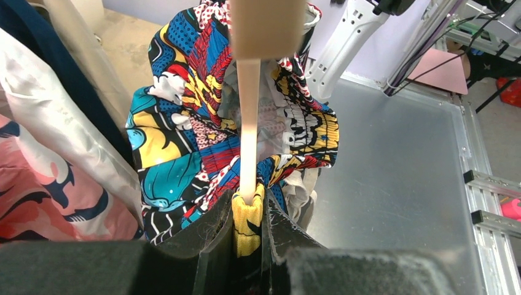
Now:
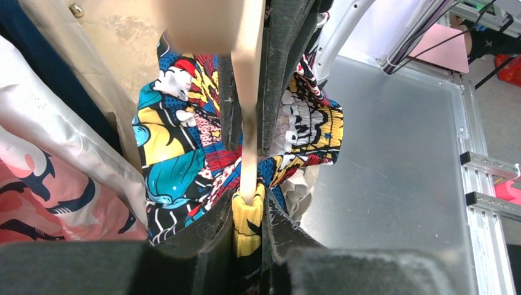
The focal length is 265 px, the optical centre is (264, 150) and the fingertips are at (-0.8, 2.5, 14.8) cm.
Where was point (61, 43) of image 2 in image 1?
[88, 66]
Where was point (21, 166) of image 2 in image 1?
[47, 173]
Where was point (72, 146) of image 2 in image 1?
[91, 157]
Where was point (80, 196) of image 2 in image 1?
[94, 206]
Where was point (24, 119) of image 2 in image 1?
[53, 131]
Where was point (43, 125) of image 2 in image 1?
[68, 137]
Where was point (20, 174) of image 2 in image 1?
[45, 180]
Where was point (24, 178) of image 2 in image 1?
[47, 185]
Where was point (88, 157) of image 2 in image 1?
[104, 168]
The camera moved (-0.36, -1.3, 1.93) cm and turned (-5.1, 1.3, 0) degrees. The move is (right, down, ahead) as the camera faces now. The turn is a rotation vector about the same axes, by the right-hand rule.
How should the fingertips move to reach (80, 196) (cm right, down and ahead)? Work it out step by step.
Same point in image 1: (94, 206)
Lens distortion: small
Without the rotation = (94, 206) rotated by (5.1, -1.3, 0) degrees = (88, 182)
Parallax in y = 182 − 196 = -14 px
Pixels from centre = 182 − 150 = 32 px
Depth = (focal length × move down − pixels from centre × move ahead) / parallax = (265 × (-1.3) − 32 × 1.93) / (-14) = (-344.5 − 61.76) / (-14) = -406.26 / (-14) = 29.0 cm
Right of the camera ≈ -20.4 cm
Down from the camera ≈ 5.2 cm
From the fingertips = (right, down, depth) − fingertips = (-20.4, 5.2, 29.0) − (-0.8, 2.5, 14.8) = (-19.6, 2.7, 14.2) cm
Between the fingers? no
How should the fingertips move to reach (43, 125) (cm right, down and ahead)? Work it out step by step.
Same point in image 1: (68, 137)
Lens distortion: small
Without the rotation = (68, 137) rotated by (5.1, -1.3, 0) degrees = (57, 113)
Parallax in x = 57 − 43 = 14 px
Pixels from centre = 57 − 264 = -207 px
Depth = (focal length × move right − pixels from centre × move ahead) / parallax = (265 × (-0.36) − (-207) × 1.93) / 14 = (-95.4 − (-399.51)) / 14 = 304.11 / 14 = 21.7 cm
Right of the camera ≈ -18.3 cm
Down from the camera ≈ -2.0 cm
From the fingertips = (right, down, depth) − fingertips = (-18.3, -2.0, 21.7) − (-0.8, 2.5, 14.8) = (-17.5, -4.5, 6.9) cm
Between the fingers? no
